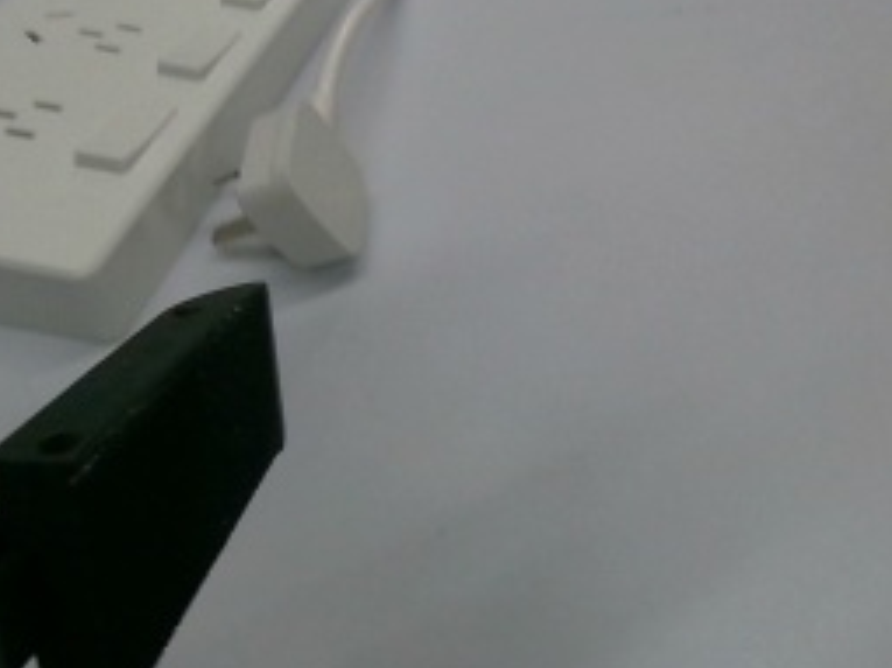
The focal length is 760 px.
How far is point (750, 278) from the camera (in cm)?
22.7
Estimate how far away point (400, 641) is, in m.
0.148
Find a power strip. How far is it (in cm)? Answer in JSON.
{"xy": [1, 201], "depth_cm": 18.4}
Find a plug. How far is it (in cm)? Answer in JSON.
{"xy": [302, 204], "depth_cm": 18.7}
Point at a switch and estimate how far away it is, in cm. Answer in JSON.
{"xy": [113, 148], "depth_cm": 19.5}
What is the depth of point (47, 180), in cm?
19.0
